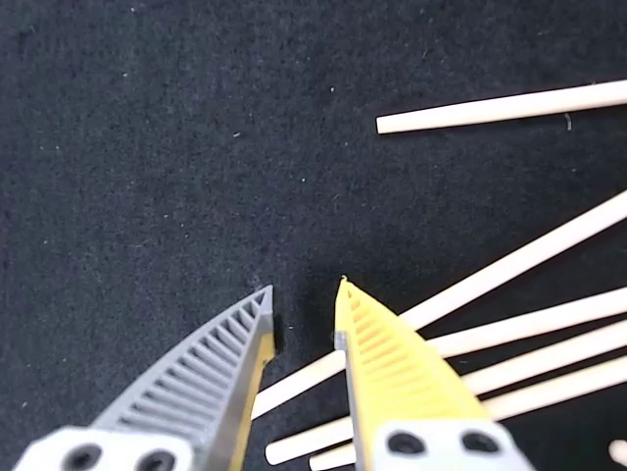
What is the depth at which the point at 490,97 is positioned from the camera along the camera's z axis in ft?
0.412

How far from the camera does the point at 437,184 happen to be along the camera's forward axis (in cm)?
12.8

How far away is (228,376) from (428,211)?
0.072 m

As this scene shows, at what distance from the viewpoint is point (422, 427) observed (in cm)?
7.4

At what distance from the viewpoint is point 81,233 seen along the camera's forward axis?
14.8 centimetres

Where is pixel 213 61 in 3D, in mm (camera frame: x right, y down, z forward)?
(-28, -53, 140)

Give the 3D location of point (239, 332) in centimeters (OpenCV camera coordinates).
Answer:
(-1.5, 2.5, 10.8)

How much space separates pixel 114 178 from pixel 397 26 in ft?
0.328

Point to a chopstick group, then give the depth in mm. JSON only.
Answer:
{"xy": [510, 339], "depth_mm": 124}

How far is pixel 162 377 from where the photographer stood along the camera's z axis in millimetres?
91

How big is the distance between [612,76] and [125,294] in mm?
157

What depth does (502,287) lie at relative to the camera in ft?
0.411

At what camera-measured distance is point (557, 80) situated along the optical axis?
0.402ft

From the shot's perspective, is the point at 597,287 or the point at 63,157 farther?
the point at 63,157

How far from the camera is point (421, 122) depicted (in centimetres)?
12.8

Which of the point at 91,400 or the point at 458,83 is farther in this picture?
the point at 91,400

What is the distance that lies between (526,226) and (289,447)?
0.311 ft
